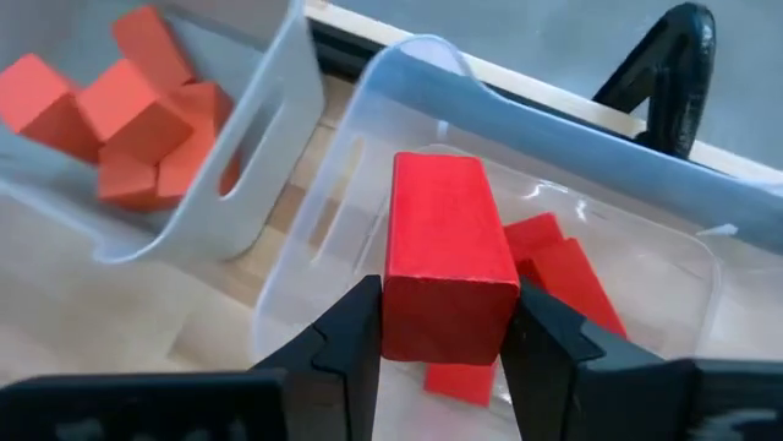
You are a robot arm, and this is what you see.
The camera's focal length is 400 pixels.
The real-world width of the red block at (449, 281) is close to 3 cm.
